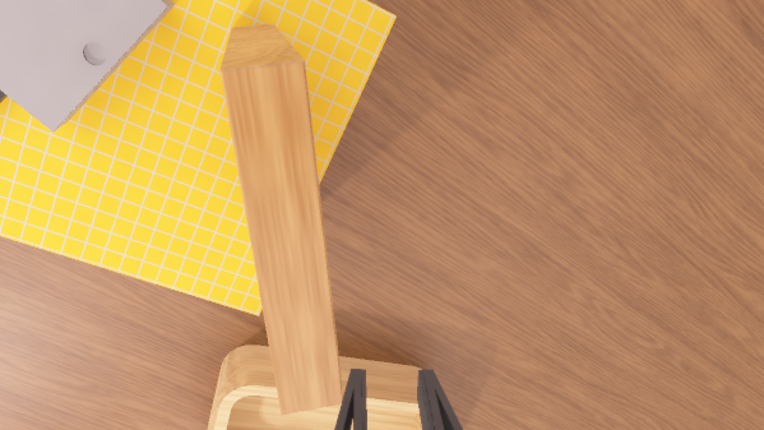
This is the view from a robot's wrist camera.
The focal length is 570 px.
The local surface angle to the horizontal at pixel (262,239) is 0 deg.
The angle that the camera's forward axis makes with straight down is 25 deg.
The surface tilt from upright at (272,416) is 90 deg.
